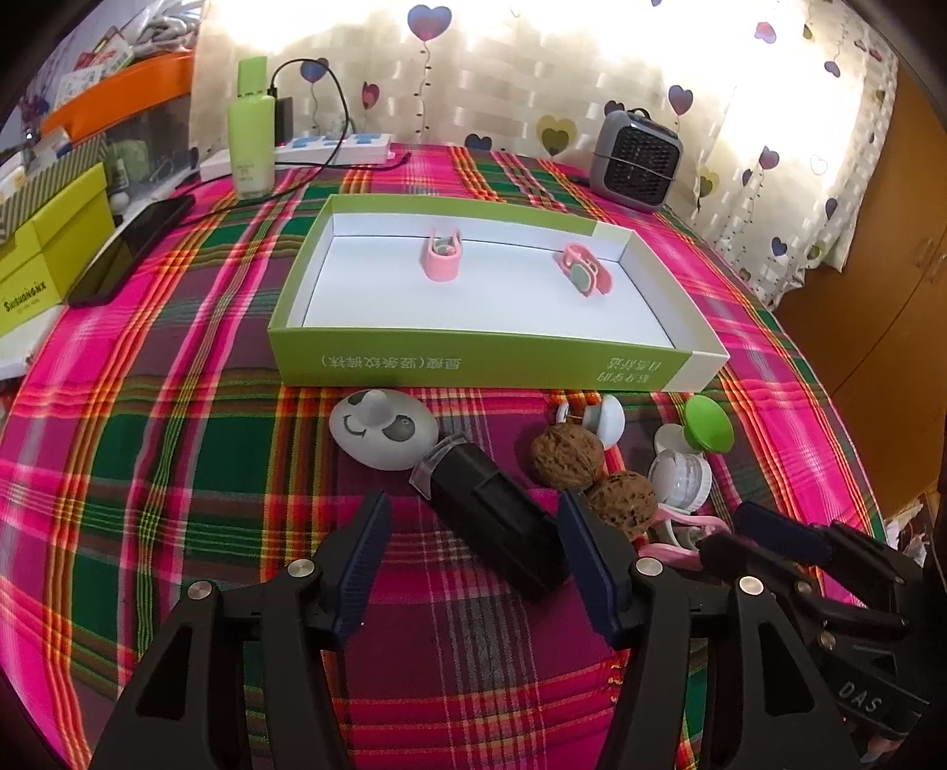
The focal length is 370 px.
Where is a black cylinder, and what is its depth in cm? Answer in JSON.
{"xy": [492, 516], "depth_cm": 11.8}
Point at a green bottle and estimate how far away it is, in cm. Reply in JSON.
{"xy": [252, 146], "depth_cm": 23.2}
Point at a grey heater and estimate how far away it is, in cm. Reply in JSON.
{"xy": [637, 160], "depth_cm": 35.6}
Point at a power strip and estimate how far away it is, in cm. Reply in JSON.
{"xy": [367, 152], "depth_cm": 34.2}
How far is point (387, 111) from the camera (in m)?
0.41
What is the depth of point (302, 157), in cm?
32.4
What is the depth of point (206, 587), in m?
0.06
